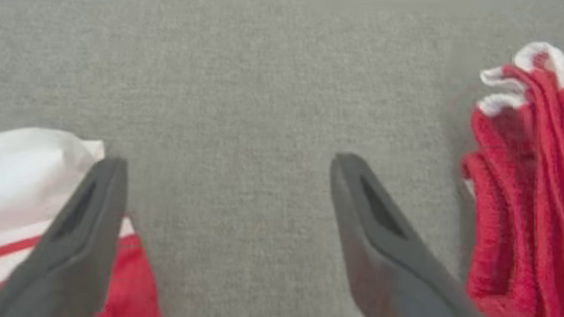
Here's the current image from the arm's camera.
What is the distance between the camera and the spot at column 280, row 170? 23.6 centimetres.
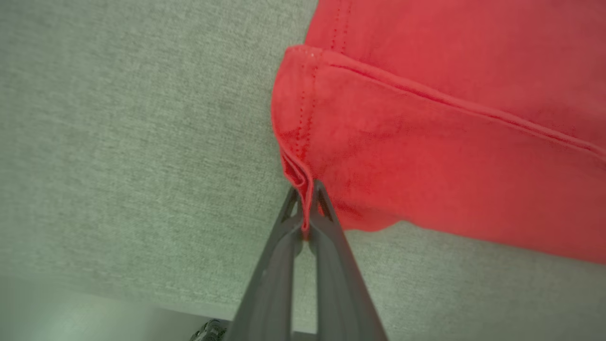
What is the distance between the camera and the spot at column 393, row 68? 11.1 centimetres.
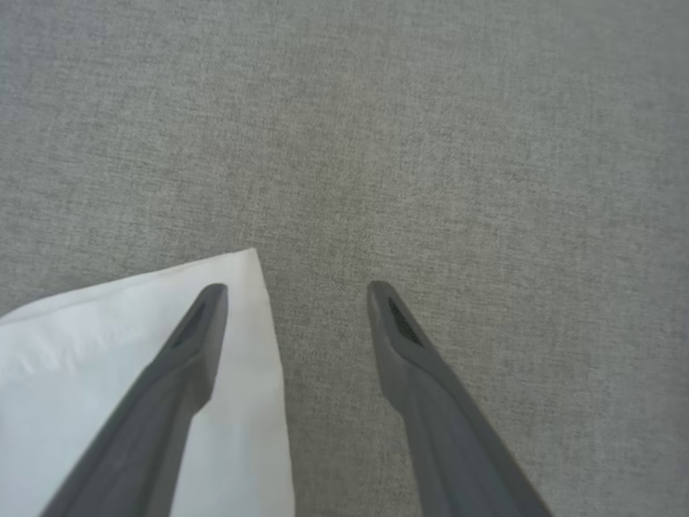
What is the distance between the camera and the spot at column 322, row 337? 12.2 centimetres.
